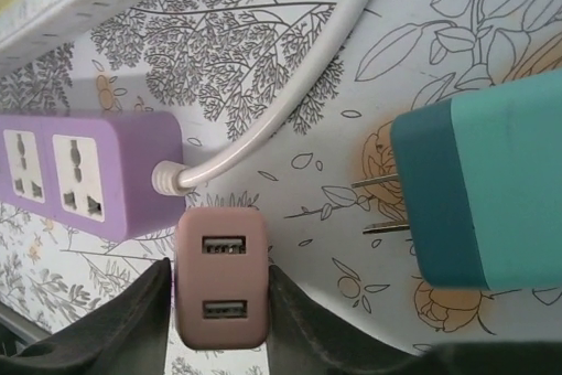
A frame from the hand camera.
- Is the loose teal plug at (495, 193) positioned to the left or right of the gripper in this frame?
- right
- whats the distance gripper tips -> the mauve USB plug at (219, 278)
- 1.0 in
